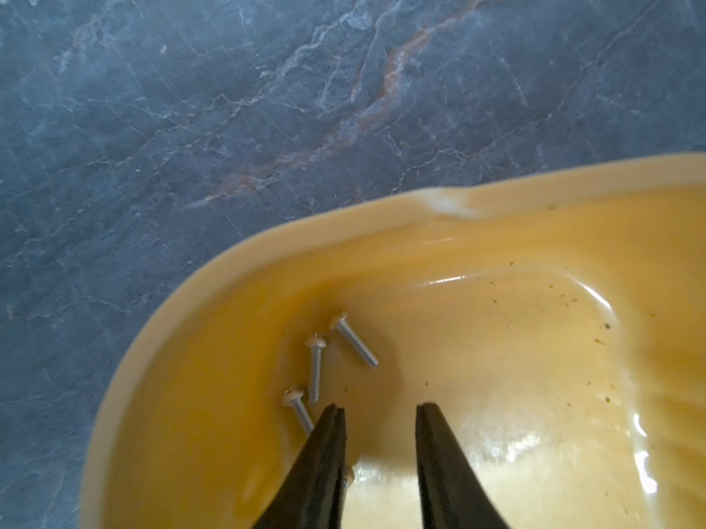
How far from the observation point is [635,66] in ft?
0.370

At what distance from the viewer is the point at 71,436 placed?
0.427 ft

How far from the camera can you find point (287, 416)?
0.380 ft

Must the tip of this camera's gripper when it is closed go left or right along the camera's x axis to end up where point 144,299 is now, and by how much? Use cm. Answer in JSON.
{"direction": "left", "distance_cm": 9.3}

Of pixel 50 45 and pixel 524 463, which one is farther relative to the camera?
pixel 50 45

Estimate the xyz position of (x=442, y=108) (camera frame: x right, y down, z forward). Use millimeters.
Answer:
(38, -61, 120)

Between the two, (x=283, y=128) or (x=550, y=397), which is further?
(x=283, y=128)

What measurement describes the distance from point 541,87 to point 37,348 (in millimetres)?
232

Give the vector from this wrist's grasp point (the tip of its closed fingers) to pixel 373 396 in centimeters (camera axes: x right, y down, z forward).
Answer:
(0.1, -0.2, 1.6)

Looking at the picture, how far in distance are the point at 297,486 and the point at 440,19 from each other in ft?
0.529

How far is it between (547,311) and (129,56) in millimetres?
198

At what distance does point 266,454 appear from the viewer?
0.378 feet

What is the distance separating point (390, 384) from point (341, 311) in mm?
32

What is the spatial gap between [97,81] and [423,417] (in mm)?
181

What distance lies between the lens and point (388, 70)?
12.2cm

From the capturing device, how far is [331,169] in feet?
0.405

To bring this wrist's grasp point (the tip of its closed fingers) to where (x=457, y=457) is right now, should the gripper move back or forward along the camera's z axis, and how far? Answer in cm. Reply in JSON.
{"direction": "back", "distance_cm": 2.3}

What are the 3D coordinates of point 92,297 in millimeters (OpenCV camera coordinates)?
(-107, 12, 131)

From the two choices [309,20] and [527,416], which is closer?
[527,416]

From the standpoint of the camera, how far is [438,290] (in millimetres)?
110

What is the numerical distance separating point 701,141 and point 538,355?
0.109 meters

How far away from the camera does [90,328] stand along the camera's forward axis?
0.131m

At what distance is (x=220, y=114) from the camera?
0.422 ft

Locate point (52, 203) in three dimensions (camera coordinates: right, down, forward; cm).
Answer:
(-12.6, -2.5, 13.4)

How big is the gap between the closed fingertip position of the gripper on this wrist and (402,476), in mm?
35
